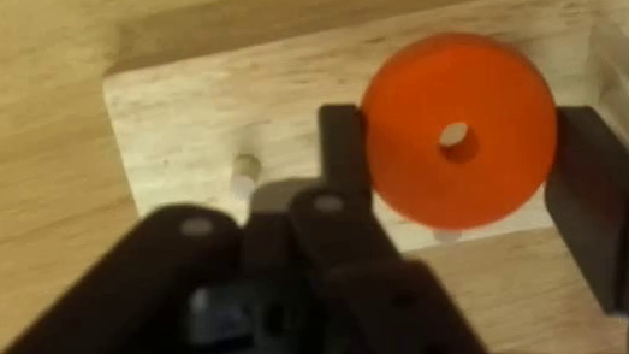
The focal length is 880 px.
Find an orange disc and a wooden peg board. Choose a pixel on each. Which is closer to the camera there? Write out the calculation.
Orange disc: pixel (455, 173), depth ≈ 16.7 cm
Wooden peg board: pixel (225, 104), depth ≈ 19.5 cm
Compare the depths: 16.7 < 19.5
Closer: orange disc
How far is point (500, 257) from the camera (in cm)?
21.2
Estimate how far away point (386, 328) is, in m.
0.09
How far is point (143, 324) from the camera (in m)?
0.10
